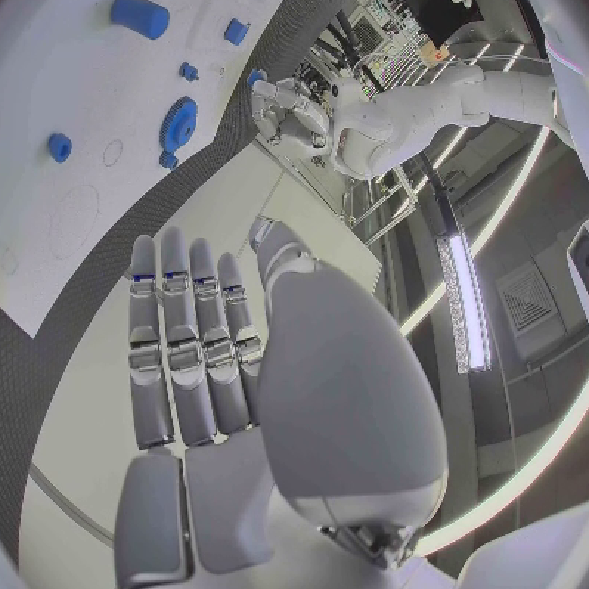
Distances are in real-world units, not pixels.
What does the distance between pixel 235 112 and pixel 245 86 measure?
6.9 cm

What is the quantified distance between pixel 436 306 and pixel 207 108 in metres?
2.15

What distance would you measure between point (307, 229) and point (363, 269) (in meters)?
0.44

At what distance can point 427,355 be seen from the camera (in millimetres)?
1627

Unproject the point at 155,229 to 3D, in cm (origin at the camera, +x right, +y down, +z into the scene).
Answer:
(-27.8, -10.8, 33.6)

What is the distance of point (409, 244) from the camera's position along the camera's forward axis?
2233mm

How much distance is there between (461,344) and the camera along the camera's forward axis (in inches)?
19.07

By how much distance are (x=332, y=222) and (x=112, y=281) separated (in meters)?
1.17

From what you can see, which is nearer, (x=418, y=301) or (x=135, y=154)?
(x=135, y=154)

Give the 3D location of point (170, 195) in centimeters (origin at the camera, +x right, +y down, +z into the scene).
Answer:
(-24.0, -15.8, 32.7)

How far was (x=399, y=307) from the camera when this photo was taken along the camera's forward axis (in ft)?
6.82

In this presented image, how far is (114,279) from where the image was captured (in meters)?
0.26

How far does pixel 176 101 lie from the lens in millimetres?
170

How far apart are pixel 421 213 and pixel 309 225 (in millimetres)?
1945

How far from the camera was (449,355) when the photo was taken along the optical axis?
4.789ft

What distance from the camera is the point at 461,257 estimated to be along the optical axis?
0.53m

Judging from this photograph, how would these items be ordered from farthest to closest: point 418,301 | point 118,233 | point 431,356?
point 418,301, point 431,356, point 118,233

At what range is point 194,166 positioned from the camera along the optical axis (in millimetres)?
352

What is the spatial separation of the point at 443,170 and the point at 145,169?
12.061ft

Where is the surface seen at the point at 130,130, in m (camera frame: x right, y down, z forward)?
(-0.161, -0.134, 0.132)

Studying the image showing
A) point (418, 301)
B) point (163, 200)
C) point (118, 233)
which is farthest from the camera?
point (418, 301)

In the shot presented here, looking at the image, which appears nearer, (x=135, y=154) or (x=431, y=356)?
(x=135, y=154)

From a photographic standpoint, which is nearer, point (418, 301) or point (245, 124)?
point (245, 124)
